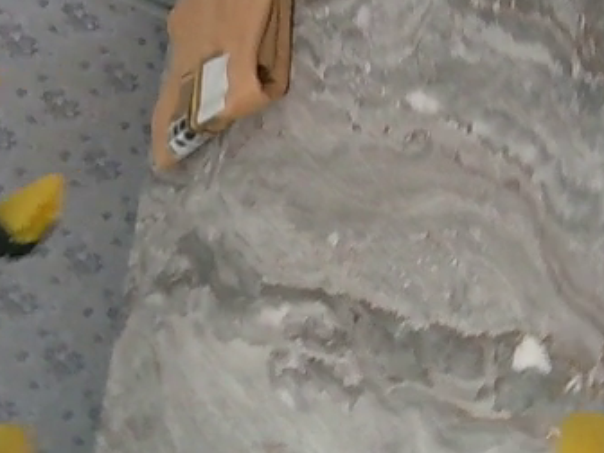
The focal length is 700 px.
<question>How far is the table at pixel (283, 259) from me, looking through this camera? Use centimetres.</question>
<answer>53.7 centimetres.</answer>
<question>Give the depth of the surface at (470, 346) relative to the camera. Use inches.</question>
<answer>14.9 inches.</answer>
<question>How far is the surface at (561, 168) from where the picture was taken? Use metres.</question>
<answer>0.357 metres.</answer>
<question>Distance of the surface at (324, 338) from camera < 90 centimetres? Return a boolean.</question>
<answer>True</answer>
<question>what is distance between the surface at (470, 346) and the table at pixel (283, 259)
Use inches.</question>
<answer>7.6 inches.</answer>
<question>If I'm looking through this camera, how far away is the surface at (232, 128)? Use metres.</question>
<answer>0.649 metres.</answer>
